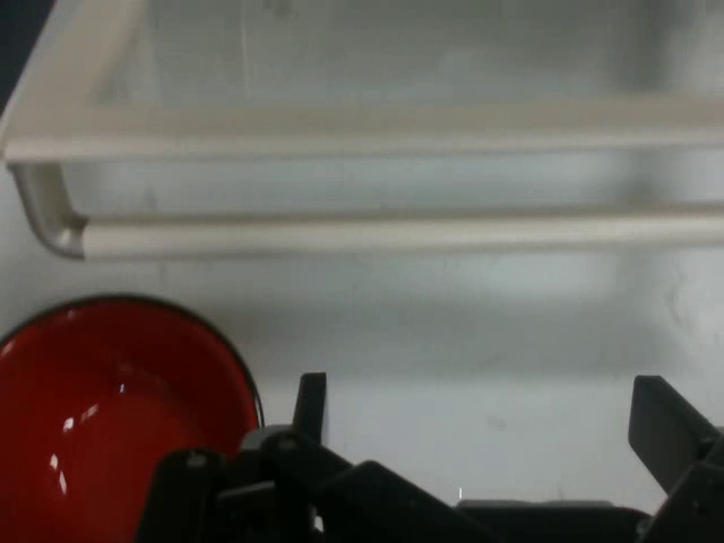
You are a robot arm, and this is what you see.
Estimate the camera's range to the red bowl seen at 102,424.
371 mm
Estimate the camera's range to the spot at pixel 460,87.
452 mm
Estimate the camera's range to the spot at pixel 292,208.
426 mm
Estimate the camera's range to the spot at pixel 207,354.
351 mm
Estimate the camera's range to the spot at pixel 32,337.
341 mm
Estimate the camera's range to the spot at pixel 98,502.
361 mm
